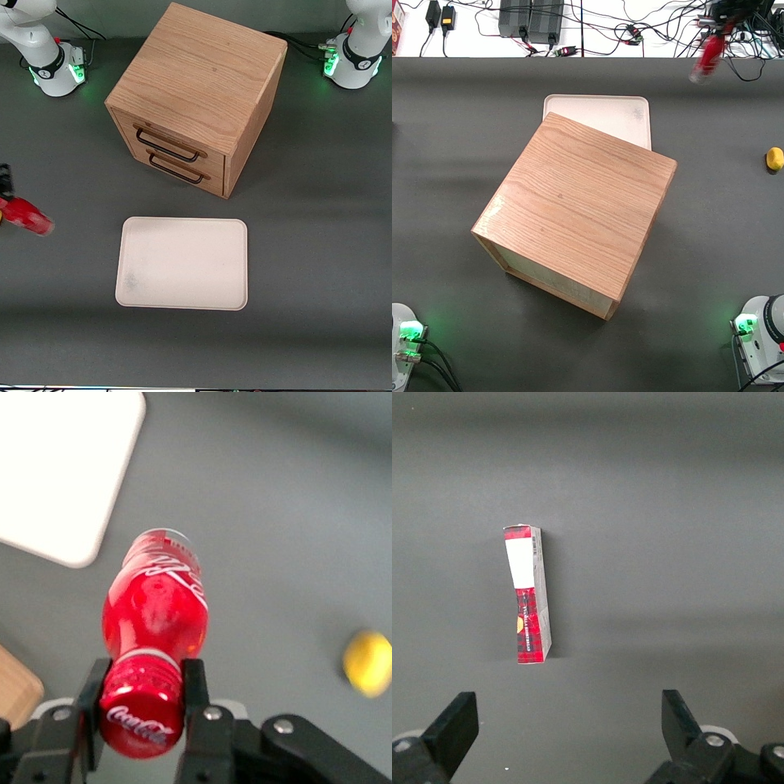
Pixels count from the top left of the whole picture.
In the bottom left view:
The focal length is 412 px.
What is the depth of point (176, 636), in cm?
15.6
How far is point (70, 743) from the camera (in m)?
0.096
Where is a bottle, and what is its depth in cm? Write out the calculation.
Location: (155, 605)
Endpoints: (104, 642), (201, 646)
Apparent span = √((201 - 104)² + (646 - 642)²) = 97 px
Actual span ≈ 3.9 cm
Depth = focal length × actual span / apparent span = 412 × 3.9 / 97 = 16.6 cm
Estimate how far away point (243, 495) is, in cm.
55.8
